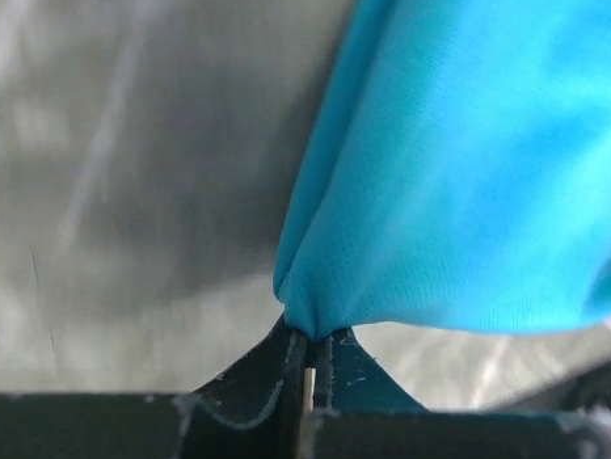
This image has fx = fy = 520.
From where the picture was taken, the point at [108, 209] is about 0.124 m away.
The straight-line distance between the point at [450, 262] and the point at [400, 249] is 0.027 m.
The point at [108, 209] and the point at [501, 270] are 0.142 m apart.
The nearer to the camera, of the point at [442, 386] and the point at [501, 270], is the point at [501, 270].
